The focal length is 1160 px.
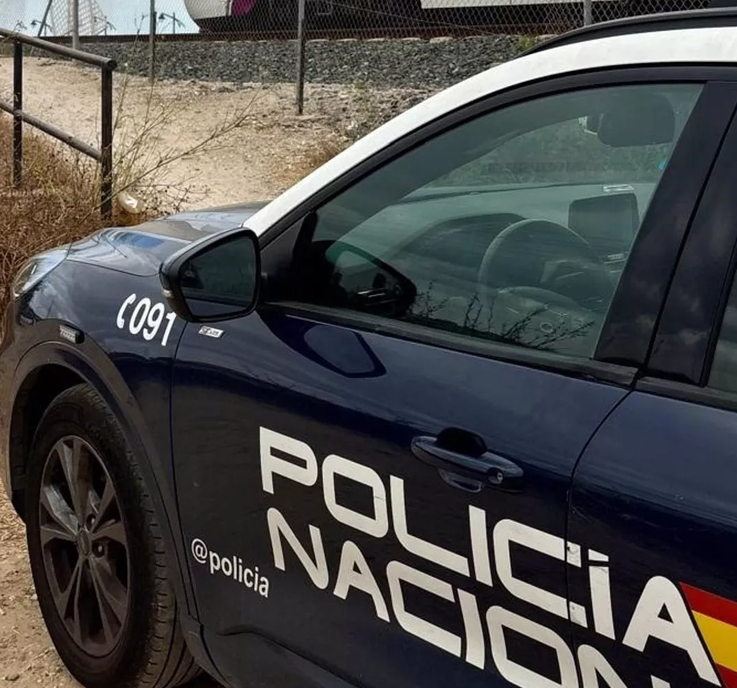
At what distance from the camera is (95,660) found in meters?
2.98

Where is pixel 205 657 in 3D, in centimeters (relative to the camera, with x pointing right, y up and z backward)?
(-35, -68, -257)

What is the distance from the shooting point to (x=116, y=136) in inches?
409

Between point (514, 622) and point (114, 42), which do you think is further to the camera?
point (114, 42)

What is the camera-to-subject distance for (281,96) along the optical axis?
13403 millimetres

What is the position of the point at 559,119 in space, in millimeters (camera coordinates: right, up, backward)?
(326, 383, -1950)

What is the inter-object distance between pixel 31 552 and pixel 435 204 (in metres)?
1.66

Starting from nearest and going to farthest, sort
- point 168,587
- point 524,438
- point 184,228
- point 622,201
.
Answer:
point 524,438
point 622,201
point 168,587
point 184,228

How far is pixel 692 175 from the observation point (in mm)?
1626

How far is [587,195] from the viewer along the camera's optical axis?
7.38 feet

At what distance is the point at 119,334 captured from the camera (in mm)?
2706

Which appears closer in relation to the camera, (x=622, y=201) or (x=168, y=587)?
(x=622, y=201)

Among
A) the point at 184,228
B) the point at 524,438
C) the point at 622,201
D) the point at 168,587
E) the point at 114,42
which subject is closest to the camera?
the point at 524,438

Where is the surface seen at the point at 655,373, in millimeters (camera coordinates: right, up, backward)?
(404, -41, -1610)

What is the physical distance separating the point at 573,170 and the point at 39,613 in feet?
7.27

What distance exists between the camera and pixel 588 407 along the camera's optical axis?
1657mm

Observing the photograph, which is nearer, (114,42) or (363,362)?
(363,362)

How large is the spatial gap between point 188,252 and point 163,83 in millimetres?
13293

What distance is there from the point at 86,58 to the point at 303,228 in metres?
5.16

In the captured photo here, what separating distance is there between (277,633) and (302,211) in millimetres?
825

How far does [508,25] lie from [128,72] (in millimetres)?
5255

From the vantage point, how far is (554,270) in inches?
77.9

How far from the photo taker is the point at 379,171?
2.20 meters
